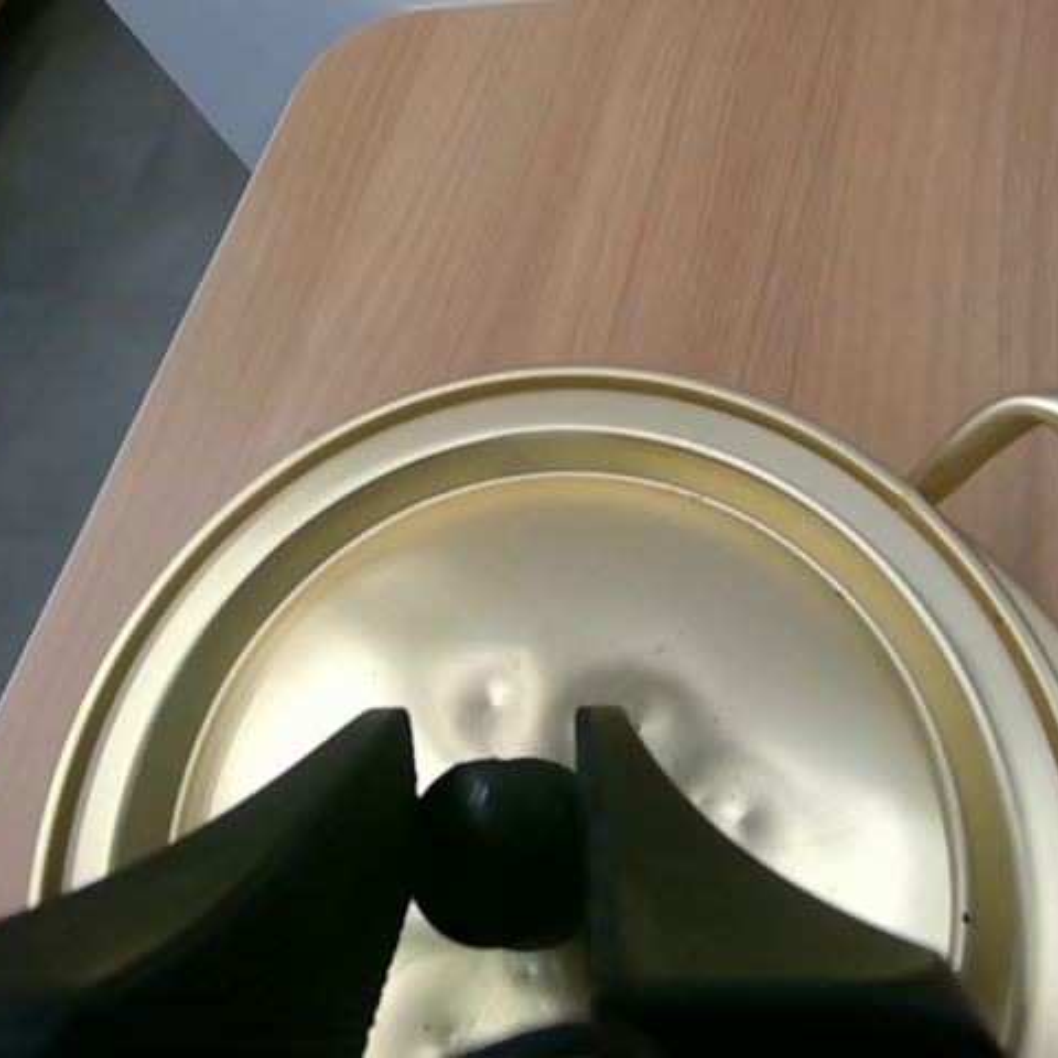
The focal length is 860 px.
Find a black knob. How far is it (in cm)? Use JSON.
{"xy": [501, 856], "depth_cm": 11.5}
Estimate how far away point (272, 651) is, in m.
0.162
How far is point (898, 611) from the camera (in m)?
0.136
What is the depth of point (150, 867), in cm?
7.6
